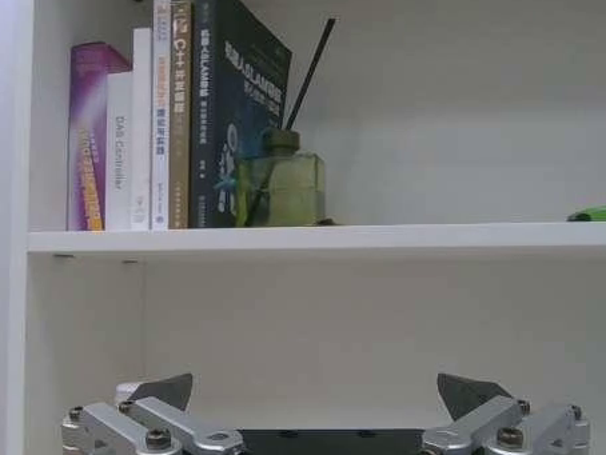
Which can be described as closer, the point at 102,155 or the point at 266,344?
the point at 102,155

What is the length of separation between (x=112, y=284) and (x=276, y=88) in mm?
314

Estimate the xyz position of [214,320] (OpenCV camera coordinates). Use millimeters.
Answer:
(-117, 123, 679)

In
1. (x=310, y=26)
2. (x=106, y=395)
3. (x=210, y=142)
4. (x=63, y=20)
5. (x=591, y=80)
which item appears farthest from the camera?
(x=310, y=26)

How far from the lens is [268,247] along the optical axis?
0.44 metres

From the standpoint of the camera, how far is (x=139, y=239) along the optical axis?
1.496 ft

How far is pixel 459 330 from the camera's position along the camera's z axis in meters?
0.63

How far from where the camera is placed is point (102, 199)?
1.734 ft

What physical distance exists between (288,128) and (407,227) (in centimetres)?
21.5

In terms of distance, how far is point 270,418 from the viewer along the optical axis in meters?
0.66

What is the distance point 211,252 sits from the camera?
486mm

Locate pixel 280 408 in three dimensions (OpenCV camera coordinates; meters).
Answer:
(-0.029, 0.231, 0.654)

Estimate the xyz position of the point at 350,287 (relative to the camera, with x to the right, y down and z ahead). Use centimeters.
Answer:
(5.8, 7.6, 65.5)

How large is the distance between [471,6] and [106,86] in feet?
1.46

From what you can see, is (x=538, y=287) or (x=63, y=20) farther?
(x=538, y=287)

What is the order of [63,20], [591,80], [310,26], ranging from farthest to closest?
1. [310,26]
2. [591,80]
3. [63,20]

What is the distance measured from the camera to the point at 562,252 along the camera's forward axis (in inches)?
18.87

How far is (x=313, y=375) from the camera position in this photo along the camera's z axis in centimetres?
65.2

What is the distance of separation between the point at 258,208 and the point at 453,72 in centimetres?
30.5

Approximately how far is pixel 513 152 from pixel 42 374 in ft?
1.87

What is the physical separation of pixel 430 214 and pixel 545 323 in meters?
0.18

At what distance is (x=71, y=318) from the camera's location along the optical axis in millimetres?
533

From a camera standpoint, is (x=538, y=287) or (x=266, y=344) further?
(x=266, y=344)
